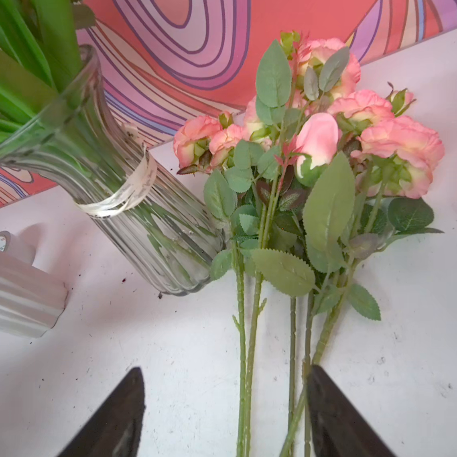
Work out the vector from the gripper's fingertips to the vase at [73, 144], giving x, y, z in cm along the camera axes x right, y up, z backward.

(-9.7, 9.9, -7.4)

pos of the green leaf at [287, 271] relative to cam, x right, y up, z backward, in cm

(5.0, -3.5, -22.7)

